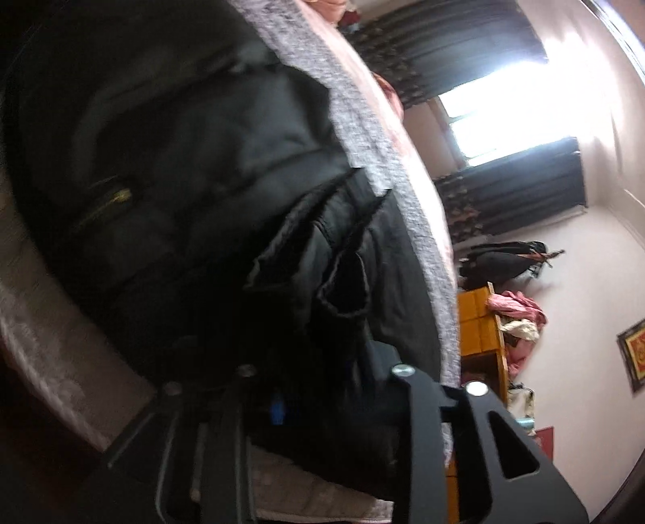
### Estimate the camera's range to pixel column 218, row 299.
~10.1 cm

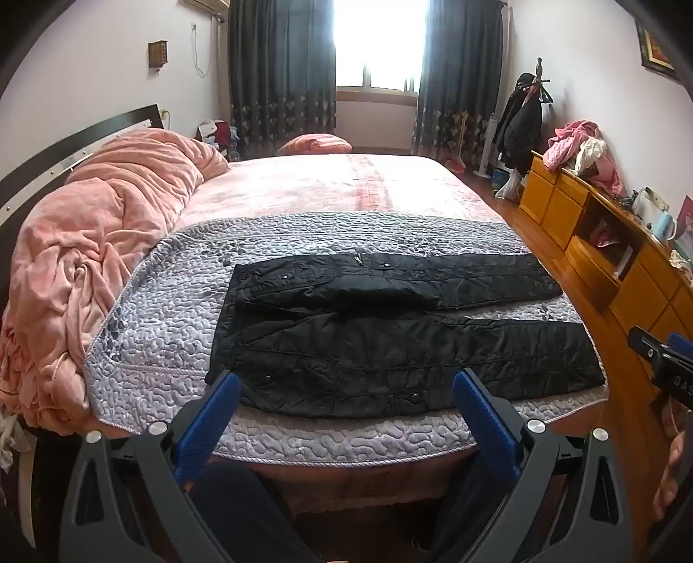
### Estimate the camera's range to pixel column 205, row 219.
~90.6 cm

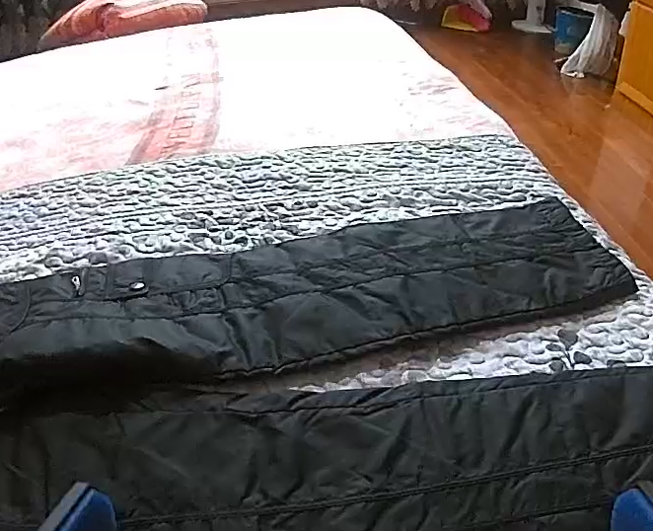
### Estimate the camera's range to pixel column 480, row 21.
~319.6 cm

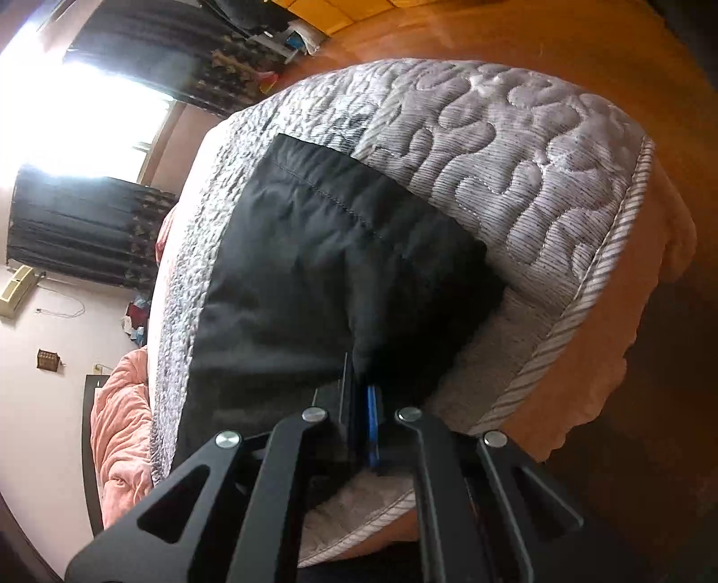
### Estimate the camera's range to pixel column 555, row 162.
~9.0 cm

